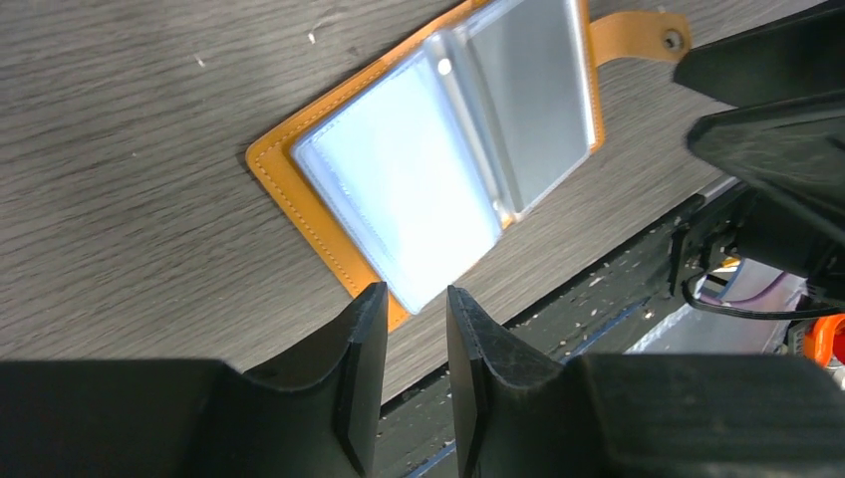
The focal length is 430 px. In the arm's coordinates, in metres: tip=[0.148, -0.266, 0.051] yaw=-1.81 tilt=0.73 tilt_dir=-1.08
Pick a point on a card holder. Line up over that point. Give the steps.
Card holder: pixel (418, 159)
Spot straight below the gripper: (369, 259)
Offset right in the picture: about 0.022 m
Offset up in the picture: about 0.038 m
Picture right, in the arm's axes = (cos(yaw), sin(yaw)) = (cos(-1.81), sin(-1.81)) = (-0.237, -0.972)
Picture up, in the arm's axes = (-sin(yaw), cos(yaw)) = (0.972, -0.237)
Move = offset right * picture right + offset up * picture up = 0.022 * (-0.237, -0.972) + 0.038 * (0.972, -0.237) = (0.032, -0.030) m
Target = tip + move = (0.148, -0.266) + (0.032, -0.030) = (0.180, -0.296) m
Distance to move = sqrt(0.032^2 + (-0.030)^2) = 0.044 m
Lined up before moving (within 0.02 m)? 0.044 >= 0.02, so no
